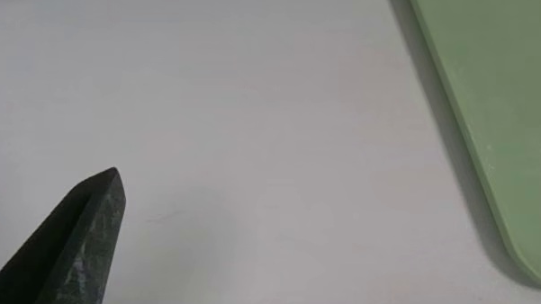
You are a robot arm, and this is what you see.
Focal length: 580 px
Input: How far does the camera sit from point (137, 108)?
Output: Roughly 291 millimeters.
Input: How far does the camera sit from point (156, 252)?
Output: Roughly 269 millimeters.
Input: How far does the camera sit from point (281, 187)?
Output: Roughly 280 millimeters.
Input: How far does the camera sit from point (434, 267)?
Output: Roughly 269 millimeters.
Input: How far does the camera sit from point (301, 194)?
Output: Roughly 279 millimeters.
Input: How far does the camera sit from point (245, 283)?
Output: Roughly 265 millimeters.
